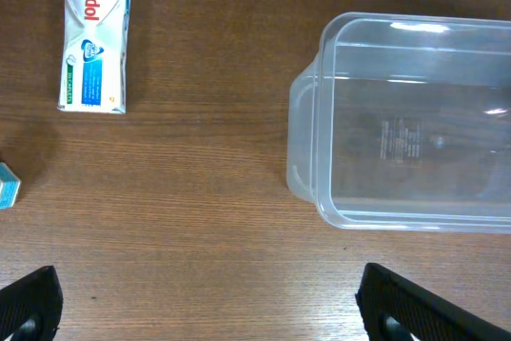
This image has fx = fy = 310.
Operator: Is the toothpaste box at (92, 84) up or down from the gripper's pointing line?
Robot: Up.
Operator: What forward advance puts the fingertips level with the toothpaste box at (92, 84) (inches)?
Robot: 6.9 inches.
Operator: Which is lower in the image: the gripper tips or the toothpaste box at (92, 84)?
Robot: The gripper tips.
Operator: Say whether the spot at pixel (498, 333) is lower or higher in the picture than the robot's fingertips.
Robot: Lower.
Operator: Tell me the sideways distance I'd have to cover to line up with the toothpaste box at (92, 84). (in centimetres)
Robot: 9.4 centimetres to the left.
